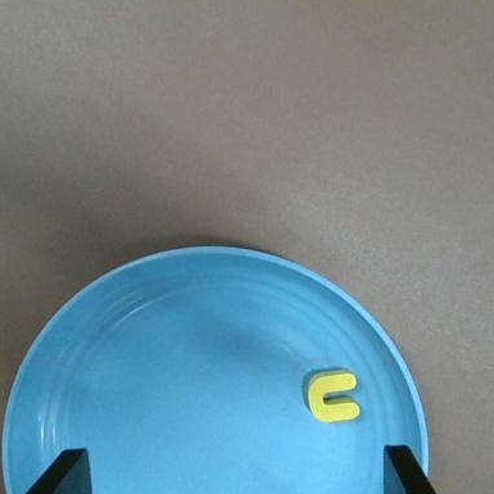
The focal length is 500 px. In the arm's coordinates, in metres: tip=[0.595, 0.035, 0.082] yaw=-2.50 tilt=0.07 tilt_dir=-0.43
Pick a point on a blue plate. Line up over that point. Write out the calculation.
Blue plate: at (172, 370)
Going straight down, the gripper lands at: (253, 384)
Error right in the picture ≈ -0.040 m
Error up in the picture ≈ 0.008 m
Picture right, in the arm's axes = (cos(yaw), sin(yaw)) = (cos(-2.50), sin(-2.50)) = (-0.801, -0.598)
Picture up, in the arm's axes = (-sin(yaw), cos(yaw)) = (0.598, -0.801)
Move = error right × picture right + error up × picture up = -0.040 × (-0.801, -0.598) + 0.008 × (0.598, -0.801) = (0.037, 0.018) m
Target = tip + move = (0.595, 0.035) + (0.037, 0.018) = (0.632, 0.053) m
Length of the move = √(0.037² + 0.018²) = 0.041 m
Lined up before moving (within 0.02 m)? 0.041 ≥ 0.02, so no
